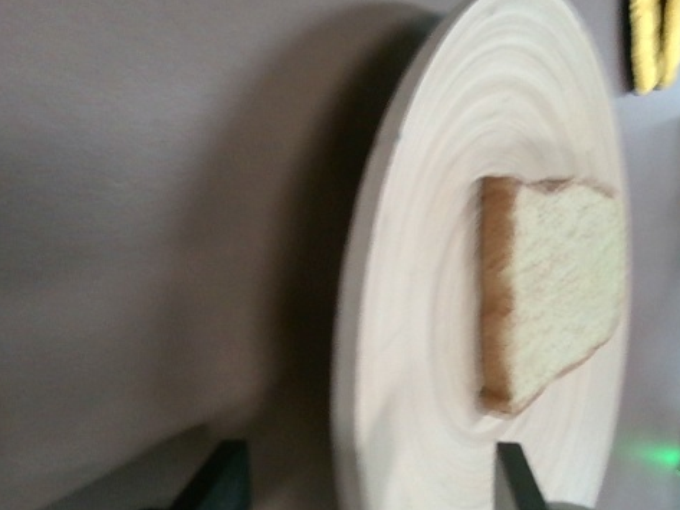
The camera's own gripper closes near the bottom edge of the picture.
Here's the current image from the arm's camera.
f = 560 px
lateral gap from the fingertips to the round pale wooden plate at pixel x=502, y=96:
0.056 meters to the right
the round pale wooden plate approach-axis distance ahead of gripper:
0.112 meters
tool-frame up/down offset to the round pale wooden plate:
0.138 meters up
